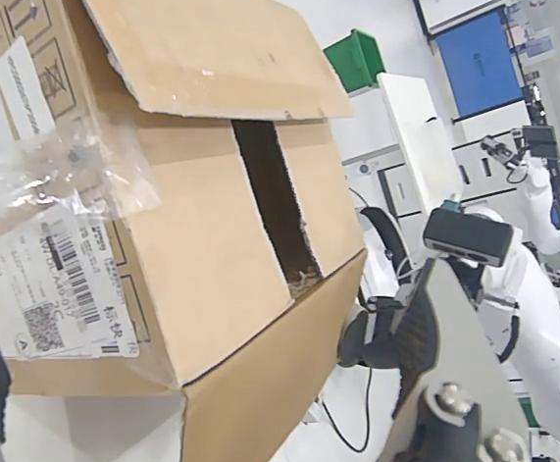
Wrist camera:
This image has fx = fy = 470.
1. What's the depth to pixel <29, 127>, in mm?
208
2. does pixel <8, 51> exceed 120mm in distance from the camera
yes
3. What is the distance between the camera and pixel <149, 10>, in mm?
234
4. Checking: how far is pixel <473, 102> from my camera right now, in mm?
6192
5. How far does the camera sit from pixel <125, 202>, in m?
0.20
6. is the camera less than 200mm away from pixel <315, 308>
no
